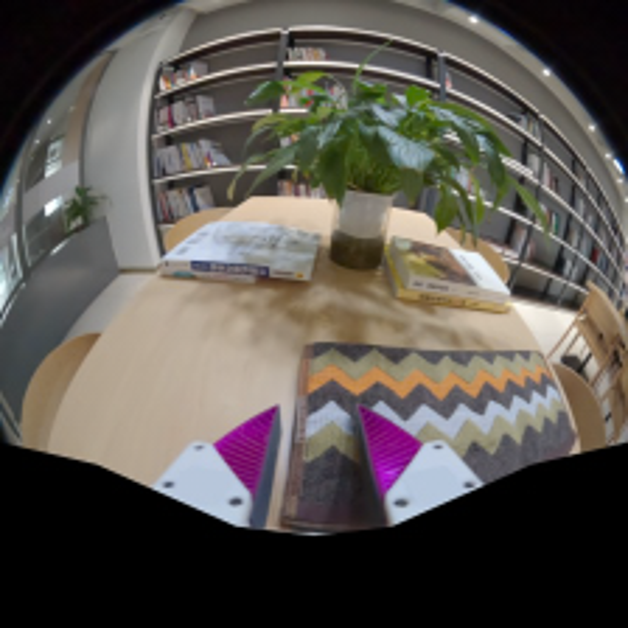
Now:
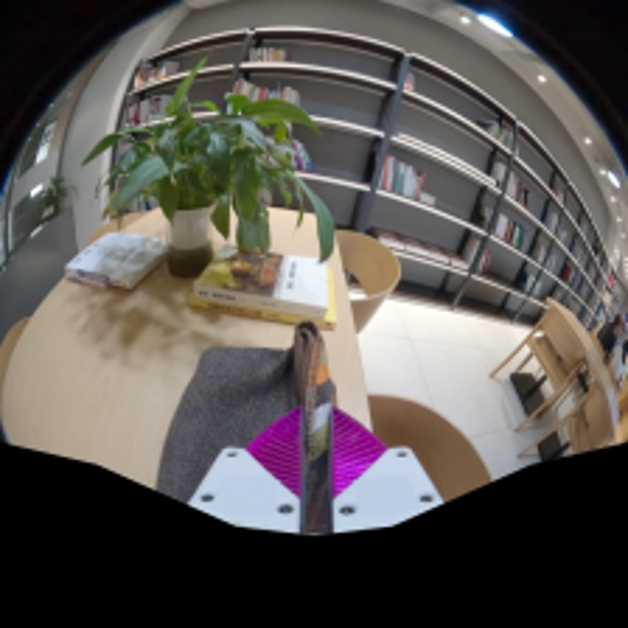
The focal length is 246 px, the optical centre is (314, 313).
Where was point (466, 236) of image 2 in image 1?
[512, 226]
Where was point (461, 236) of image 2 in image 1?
[508, 226]
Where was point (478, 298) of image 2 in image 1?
[524, 285]
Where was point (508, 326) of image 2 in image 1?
[554, 311]
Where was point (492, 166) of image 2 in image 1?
[526, 158]
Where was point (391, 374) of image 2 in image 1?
hidden
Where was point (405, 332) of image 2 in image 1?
hidden
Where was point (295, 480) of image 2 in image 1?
on the gripper
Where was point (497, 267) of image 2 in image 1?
[540, 254]
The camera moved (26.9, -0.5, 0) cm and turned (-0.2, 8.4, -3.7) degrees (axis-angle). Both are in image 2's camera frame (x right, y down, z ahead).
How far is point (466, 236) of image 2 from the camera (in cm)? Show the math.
Match in image 1: (512, 226)
Lens distortion: too large to triangulate
Depth by eye: about 189.2 cm
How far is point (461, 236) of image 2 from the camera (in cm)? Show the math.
Match in image 1: (508, 226)
Lens distortion: too large to triangulate
Depth by eye: about 193.0 cm
